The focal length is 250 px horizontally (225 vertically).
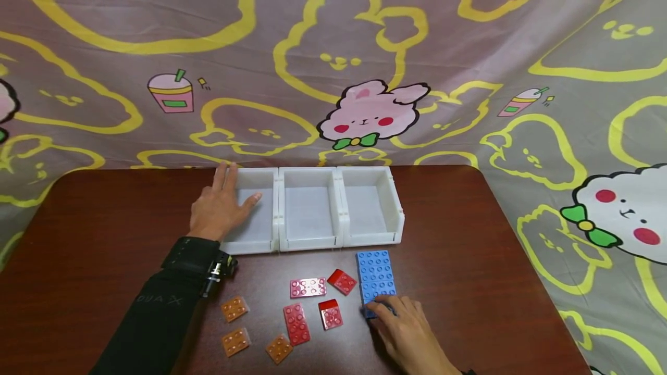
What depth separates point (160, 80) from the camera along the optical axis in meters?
0.342

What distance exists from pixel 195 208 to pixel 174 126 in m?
0.160

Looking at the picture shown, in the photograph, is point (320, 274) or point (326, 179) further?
point (326, 179)

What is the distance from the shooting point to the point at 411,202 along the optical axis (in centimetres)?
61.6

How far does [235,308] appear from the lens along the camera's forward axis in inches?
16.24

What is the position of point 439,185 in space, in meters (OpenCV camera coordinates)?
(0.270, -0.007, 0.661)

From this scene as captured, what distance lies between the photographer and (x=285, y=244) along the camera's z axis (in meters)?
0.464

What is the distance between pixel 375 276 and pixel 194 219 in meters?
0.340

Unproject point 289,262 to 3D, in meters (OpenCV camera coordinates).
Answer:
(-0.095, 0.159, 0.483)

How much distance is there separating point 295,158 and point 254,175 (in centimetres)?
10.5

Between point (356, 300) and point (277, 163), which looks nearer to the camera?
point (356, 300)

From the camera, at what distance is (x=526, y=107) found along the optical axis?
1.673 feet

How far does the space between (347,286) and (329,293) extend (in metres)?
0.037

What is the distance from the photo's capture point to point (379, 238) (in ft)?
1.650

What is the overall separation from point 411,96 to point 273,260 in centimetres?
42.1

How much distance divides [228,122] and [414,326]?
471 mm

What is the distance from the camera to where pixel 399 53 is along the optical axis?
34.5cm

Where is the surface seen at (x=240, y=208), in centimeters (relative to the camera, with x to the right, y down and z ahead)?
(-17.2, 4.1, 43.7)

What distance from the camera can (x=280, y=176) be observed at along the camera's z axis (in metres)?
0.501

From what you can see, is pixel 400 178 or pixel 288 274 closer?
pixel 288 274

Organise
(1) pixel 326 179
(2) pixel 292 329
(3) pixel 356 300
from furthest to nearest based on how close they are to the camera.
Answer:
(1) pixel 326 179
(3) pixel 356 300
(2) pixel 292 329

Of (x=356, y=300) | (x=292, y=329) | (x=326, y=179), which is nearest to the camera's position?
(x=292, y=329)

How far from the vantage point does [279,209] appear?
463 millimetres
